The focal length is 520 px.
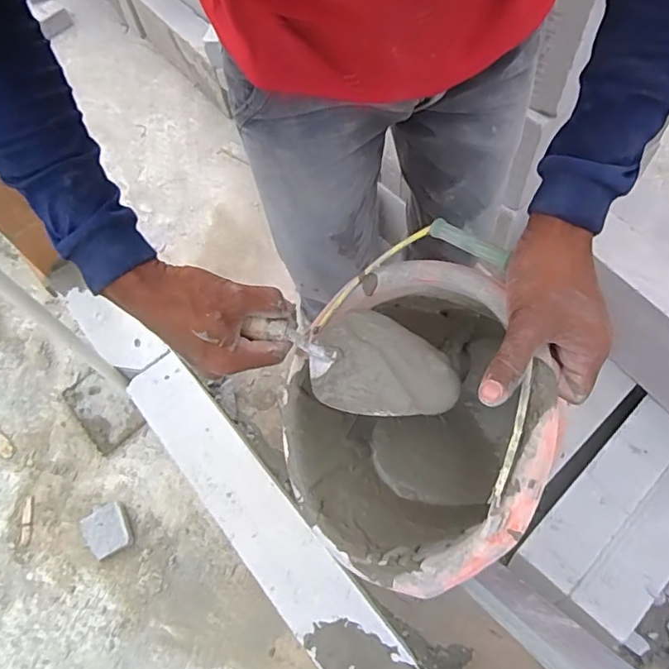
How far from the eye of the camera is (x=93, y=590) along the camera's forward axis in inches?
41.55

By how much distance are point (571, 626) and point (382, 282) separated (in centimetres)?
34.2

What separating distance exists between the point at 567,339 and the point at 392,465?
290mm

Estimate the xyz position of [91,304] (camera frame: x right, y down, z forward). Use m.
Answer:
(-0.434, -0.053, 0.930)

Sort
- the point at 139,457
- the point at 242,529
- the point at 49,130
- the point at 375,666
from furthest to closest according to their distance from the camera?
the point at 139,457, the point at 242,529, the point at 375,666, the point at 49,130

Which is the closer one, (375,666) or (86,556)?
(375,666)

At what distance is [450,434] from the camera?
1.999 ft

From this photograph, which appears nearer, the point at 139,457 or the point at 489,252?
the point at 489,252

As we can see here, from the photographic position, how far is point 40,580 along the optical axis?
1071 millimetres

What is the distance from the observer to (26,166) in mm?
360

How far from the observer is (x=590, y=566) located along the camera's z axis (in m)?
0.83

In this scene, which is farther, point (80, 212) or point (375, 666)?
point (375, 666)

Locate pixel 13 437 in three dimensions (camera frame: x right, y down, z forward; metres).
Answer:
(-0.756, 0.242, 1.226)

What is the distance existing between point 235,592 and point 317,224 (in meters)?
0.79

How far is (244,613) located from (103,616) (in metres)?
0.28

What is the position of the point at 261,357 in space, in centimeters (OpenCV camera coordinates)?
(-6.0, 1.9, 42.9)

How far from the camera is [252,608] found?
1.02m

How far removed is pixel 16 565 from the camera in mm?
1088

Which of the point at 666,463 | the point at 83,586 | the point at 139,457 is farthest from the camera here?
the point at 139,457

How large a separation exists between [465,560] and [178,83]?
189.4cm

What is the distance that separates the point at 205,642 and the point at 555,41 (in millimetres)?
1175

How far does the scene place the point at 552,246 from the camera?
0.35m

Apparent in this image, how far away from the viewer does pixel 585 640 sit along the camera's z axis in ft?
1.37
